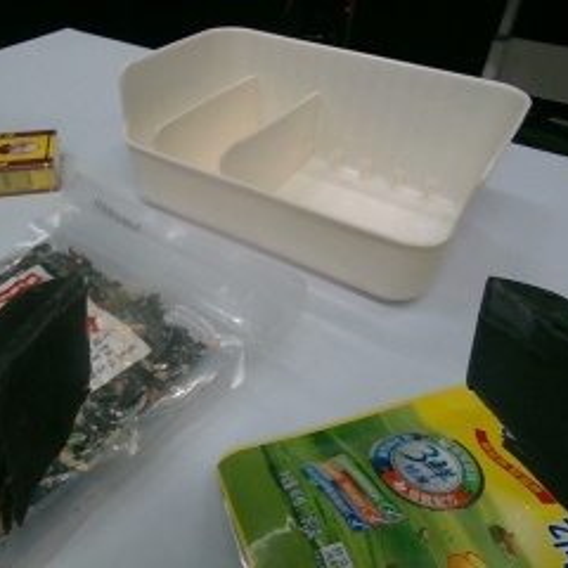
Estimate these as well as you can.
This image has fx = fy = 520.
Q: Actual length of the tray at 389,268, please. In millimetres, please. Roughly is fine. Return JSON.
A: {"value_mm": 250}
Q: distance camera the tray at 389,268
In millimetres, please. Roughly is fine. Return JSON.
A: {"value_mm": 279}
